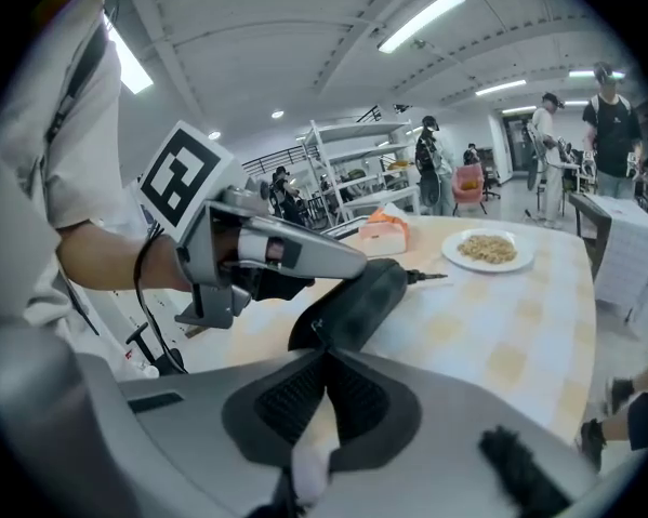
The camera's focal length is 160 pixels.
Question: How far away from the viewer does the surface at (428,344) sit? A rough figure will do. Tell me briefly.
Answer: The distance between the lens and the surface at (428,344) is 13 centimetres.

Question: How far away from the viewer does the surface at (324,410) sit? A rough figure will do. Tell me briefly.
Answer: The distance between the lens and the surface at (324,410) is 11 centimetres.

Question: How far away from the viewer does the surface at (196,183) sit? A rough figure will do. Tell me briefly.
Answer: The distance between the lens and the surface at (196,183) is 8 centimetres.

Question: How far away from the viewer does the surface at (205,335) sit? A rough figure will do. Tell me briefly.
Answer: The distance between the lens and the surface at (205,335) is 28 centimetres.

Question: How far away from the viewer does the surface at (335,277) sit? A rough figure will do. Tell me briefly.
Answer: The distance between the lens and the surface at (335,277) is 13 centimetres.

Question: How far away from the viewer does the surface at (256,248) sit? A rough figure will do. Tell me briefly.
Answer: The distance between the lens and the surface at (256,248) is 11 centimetres.

